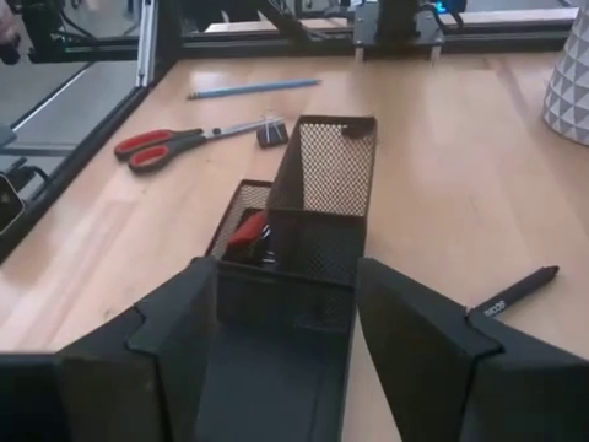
How far should I advance the hand so its fingertips are level with the scissors?
(A) 18 cm
(B) 9 cm
(C) 5 cm
(D) 34 cm
(D)
Left/right offset of the scissors with respect to the end effector?
(A) left: 12 cm
(B) right: 12 cm
(A)
